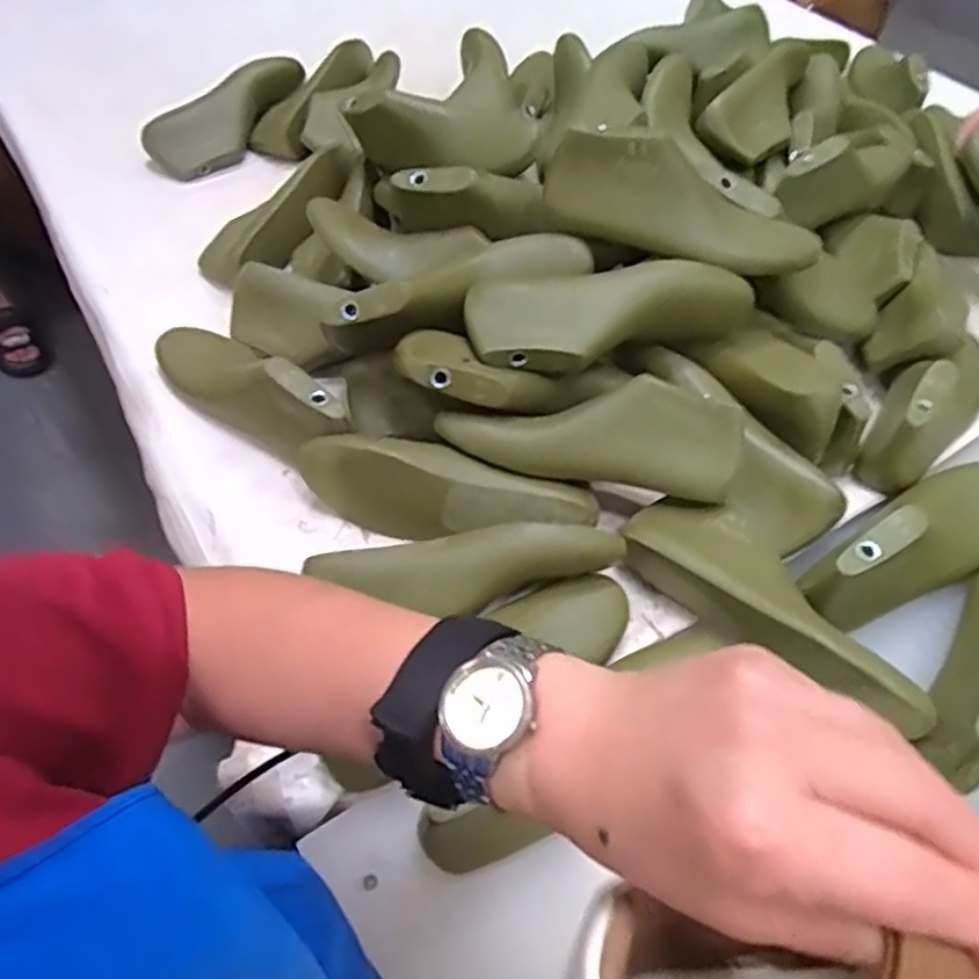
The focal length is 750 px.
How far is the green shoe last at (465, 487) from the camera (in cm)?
64.0
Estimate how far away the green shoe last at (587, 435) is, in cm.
62.6
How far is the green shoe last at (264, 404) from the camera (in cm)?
68.9
